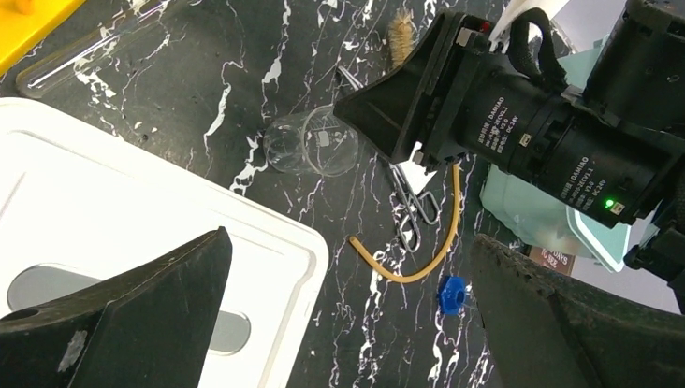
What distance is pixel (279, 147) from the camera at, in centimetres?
It's 36 cm away.

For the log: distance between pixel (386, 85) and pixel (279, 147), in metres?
Estimated: 0.13 m.

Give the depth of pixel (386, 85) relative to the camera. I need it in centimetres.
About 27 cm from the camera.

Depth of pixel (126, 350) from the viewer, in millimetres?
The depth is 84 mm.

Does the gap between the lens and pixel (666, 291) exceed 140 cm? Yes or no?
No

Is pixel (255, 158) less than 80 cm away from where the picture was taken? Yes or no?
Yes

